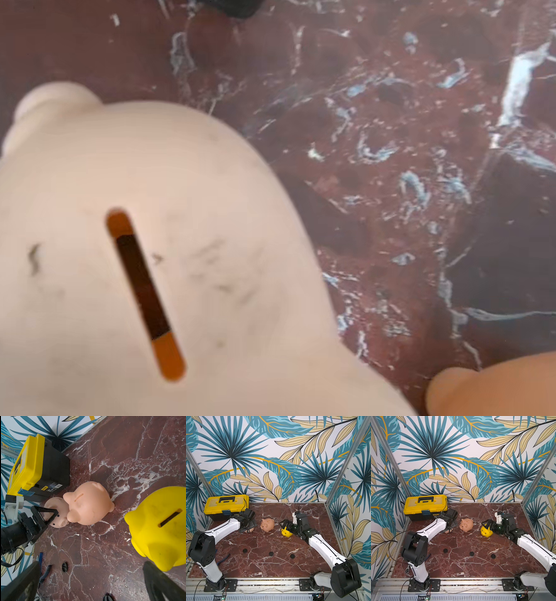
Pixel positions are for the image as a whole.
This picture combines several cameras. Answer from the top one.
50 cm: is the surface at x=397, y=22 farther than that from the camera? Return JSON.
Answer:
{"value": false}
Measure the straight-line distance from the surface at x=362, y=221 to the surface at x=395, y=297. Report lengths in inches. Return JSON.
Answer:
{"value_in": 1.4}
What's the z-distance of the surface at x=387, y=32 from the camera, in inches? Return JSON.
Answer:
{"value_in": 8.6}
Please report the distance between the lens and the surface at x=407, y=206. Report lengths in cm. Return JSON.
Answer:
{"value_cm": 21.3}
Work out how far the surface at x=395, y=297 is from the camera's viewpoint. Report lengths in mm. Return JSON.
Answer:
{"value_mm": 207}
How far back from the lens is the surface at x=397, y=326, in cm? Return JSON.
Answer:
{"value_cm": 20.6}
